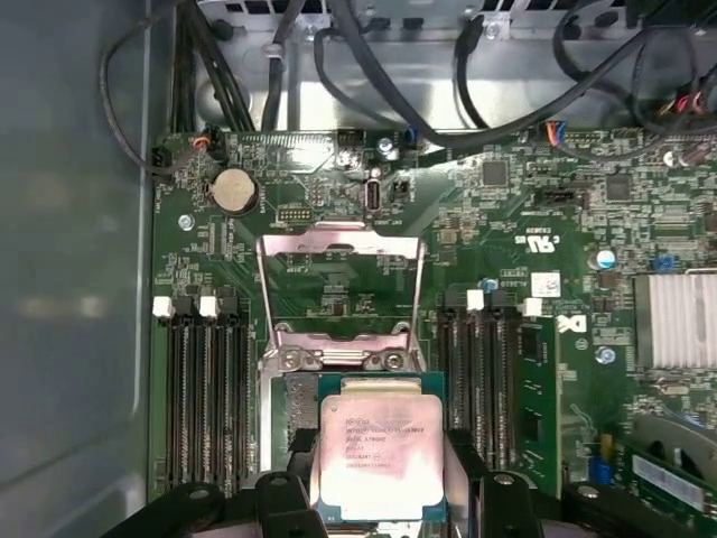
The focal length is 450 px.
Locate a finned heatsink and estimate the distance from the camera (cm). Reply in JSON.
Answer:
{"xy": [679, 319], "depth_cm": 19.6}

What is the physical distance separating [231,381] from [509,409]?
126 mm

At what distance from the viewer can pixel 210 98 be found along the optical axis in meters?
0.230

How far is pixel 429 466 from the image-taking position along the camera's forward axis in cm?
15.4

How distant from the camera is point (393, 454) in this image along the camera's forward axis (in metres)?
0.155

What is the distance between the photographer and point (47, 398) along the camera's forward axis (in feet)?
0.472

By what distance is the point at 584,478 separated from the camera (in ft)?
0.655

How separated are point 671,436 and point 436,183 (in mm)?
136

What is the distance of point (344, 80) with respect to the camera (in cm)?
22.8

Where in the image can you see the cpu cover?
(337, 232)

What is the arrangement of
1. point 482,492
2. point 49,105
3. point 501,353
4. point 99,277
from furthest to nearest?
point 501,353 → point 99,277 → point 49,105 → point 482,492

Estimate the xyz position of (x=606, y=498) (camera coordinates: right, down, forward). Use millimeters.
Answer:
(59, 52, 103)

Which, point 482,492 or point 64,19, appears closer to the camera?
point 482,492

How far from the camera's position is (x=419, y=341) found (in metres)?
0.205

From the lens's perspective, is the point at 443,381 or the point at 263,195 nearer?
the point at 443,381

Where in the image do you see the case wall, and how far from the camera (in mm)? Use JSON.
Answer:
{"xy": [67, 280], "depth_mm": 154}

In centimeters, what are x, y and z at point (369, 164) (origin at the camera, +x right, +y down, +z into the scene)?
(0.6, -5.2, 21.1)

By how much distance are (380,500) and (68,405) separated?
0.374 feet

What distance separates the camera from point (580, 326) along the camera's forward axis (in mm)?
204
